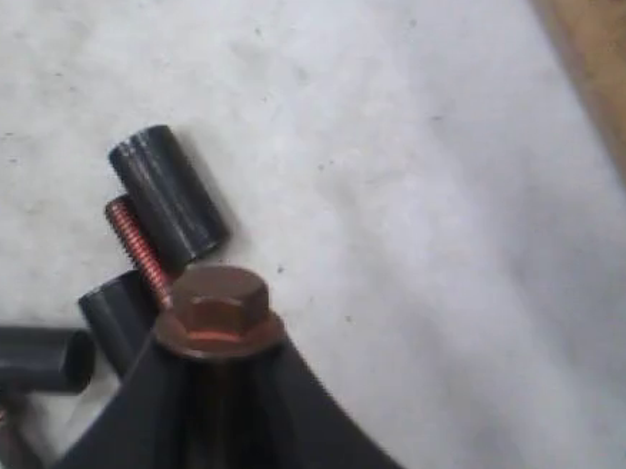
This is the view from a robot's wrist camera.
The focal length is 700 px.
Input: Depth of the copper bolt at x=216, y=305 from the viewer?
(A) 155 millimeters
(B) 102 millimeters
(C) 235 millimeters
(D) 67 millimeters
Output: B
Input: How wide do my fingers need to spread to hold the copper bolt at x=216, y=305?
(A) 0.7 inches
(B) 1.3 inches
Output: A
